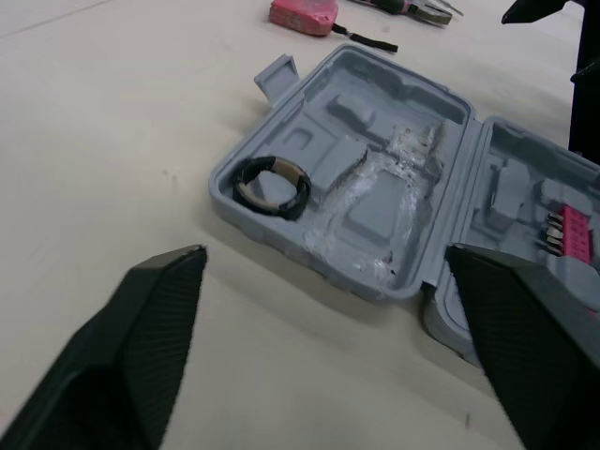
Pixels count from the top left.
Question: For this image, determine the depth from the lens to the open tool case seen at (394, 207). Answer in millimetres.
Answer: Somewhere near 221mm.

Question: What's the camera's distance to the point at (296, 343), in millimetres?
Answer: Approximately 170mm.

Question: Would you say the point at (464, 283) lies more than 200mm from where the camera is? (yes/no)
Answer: no

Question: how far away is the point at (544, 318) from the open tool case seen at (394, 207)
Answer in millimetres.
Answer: 162mm

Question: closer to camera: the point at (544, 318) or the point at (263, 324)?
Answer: The point at (544, 318) is closer.

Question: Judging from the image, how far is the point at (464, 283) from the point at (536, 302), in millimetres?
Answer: approx 27mm

